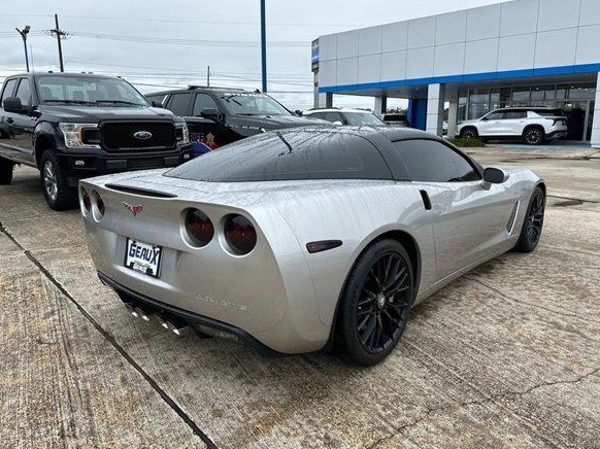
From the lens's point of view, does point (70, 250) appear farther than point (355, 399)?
Yes

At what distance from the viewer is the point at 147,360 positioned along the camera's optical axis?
2874 millimetres

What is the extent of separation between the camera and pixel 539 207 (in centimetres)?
497

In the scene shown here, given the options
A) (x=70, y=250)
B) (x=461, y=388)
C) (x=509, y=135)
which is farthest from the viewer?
(x=509, y=135)

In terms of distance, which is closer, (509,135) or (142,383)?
(142,383)

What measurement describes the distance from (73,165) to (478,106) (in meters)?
27.2

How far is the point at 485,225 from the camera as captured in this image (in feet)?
12.6

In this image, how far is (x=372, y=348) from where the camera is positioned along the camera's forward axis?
2.74 m

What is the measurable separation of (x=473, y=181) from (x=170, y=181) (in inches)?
90.0

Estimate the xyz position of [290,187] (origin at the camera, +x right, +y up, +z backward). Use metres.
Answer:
(-0.05, 0.19, -2.59)

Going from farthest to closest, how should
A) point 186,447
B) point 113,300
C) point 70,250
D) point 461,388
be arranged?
1. point 70,250
2. point 113,300
3. point 461,388
4. point 186,447

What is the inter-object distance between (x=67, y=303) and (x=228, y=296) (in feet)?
6.56

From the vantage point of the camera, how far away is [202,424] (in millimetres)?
2302

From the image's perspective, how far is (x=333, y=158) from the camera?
3.01 m

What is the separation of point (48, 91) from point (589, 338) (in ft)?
24.6

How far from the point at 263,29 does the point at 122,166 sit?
32.8ft

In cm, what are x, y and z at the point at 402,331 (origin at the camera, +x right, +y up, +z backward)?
(61, -63, -296)

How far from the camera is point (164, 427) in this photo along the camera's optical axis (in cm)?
229

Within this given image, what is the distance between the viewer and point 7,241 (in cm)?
545

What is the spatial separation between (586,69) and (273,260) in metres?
22.6

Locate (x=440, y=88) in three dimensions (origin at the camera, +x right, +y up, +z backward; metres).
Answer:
(7.24, 7.03, -25.40)

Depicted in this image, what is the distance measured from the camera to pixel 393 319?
9.52ft

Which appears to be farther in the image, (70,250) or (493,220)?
(70,250)
